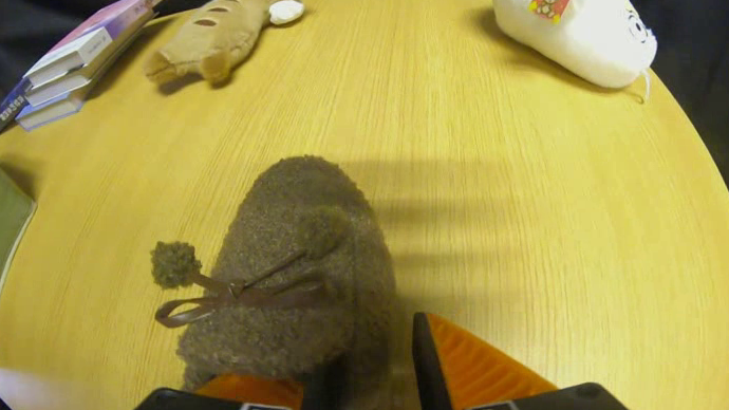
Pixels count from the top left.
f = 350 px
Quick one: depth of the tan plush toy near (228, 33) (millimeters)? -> approx. 307 mm
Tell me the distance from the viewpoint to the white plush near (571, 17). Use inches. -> approx. 7.9 in
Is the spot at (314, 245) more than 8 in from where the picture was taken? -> no
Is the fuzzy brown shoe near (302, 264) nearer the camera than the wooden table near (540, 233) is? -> yes
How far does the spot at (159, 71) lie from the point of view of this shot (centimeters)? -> approx. 29.8 cm
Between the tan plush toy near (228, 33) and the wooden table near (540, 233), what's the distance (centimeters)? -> approx. 36.0 cm
